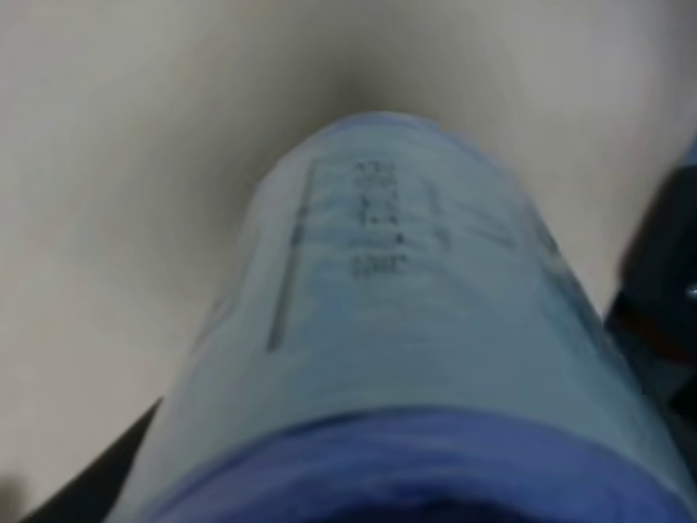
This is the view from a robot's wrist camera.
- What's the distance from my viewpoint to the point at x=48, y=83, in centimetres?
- Looks like 27.5cm.
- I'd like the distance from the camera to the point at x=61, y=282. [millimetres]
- Around 279mm.
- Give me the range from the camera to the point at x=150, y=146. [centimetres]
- Roughly 29.3cm from the viewpoint.
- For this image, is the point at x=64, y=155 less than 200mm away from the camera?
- no
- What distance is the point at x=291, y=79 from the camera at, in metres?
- It's roughly 0.312m from the lens.
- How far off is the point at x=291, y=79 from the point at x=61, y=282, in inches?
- Close to 4.7in.
